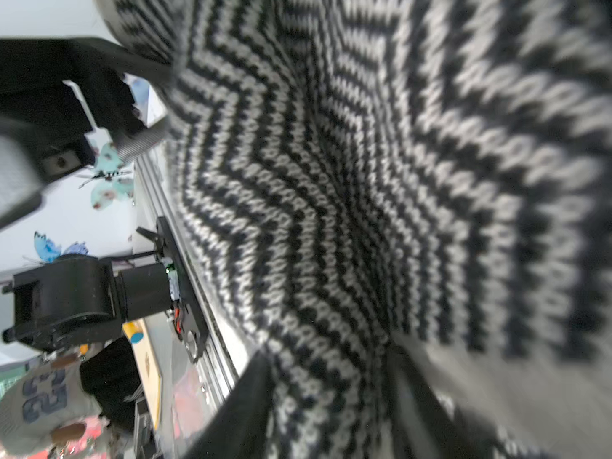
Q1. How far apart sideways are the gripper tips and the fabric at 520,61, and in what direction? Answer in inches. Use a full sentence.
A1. Compared with the fingertips, the fabric at 520,61 sits off to the side by 1.4in right.

